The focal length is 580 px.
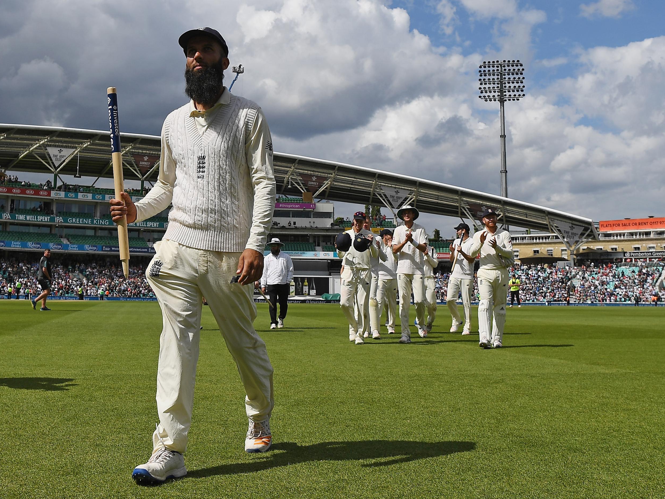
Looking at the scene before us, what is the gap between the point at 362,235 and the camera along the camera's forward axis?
10.0 metres

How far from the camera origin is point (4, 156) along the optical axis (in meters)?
54.6

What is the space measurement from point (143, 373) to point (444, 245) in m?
61.7

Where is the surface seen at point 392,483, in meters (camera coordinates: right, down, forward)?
(0.29, 1.15, 2.87)

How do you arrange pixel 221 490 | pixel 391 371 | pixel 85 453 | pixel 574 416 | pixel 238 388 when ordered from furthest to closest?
pixel 391 371 > pixel 238 388 > pixel 574 416 > pixel 85 453 > pixel 221 490

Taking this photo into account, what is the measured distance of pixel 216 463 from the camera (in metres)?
3.20

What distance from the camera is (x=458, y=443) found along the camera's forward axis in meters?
3.61

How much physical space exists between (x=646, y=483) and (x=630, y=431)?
3.77 feet

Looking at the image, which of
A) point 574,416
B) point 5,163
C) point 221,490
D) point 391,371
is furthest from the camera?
point 5,163

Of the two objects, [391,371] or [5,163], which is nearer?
[391,371]

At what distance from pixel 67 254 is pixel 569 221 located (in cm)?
5219

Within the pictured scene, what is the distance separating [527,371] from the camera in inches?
269

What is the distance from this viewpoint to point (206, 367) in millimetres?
7074

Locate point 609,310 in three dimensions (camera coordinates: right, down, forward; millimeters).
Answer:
(14975, 3275, 31410)

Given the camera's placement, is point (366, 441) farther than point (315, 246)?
No

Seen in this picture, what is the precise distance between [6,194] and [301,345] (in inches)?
2233

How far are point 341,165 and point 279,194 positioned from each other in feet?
35.6

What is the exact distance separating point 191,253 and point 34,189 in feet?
203

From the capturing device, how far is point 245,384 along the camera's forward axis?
3.58 m

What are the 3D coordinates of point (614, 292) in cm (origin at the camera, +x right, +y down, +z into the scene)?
(2448, 371, 5047)

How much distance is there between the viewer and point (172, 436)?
3043 mm

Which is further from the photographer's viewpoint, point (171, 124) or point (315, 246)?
point (315, 246)

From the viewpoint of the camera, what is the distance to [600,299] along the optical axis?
1920 inches
